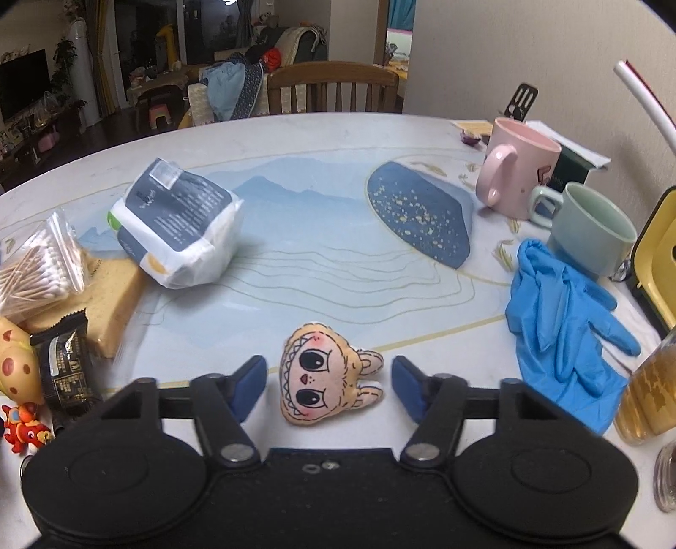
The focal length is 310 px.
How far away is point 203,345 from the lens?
191mm

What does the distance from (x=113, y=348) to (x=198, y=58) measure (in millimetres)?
4949

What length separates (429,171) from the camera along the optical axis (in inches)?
14.43

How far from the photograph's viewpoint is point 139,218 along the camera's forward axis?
0.683 ft

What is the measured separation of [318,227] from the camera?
275 mm

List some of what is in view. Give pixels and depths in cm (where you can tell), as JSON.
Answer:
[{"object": "yellow case", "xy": [659, 261]}, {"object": "tissue pack", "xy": [178, 220], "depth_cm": 20.8}, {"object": "pink mug", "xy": [516, 164], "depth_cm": 26.0}, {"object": "yellow sponge", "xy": [106, 304], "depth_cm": 17.8}, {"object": "green mug", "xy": [591, 228], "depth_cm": 19.2}, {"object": "small plush face charm", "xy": [330, 375], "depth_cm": 14.5}]

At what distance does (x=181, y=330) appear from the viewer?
19.8 cm

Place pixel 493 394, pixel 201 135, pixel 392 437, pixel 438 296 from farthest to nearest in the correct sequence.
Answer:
pixel 201 135 > pixel 438 296 > pixel 392 437 > pixel 493 394

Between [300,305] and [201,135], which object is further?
[201,135]

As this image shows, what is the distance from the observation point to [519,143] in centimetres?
24.6

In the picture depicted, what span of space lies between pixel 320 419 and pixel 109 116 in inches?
201.90

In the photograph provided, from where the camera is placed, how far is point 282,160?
0.364 meters

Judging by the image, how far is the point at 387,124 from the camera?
18.82 inches

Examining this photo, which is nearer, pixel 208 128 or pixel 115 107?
pixel 208 128

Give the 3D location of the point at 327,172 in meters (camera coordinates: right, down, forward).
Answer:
(-0.005, -0.134, 0.346)

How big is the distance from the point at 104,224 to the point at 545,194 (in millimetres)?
448

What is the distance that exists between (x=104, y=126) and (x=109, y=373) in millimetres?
4469

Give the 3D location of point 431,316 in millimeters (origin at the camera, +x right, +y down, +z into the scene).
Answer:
(70, 19, 214)
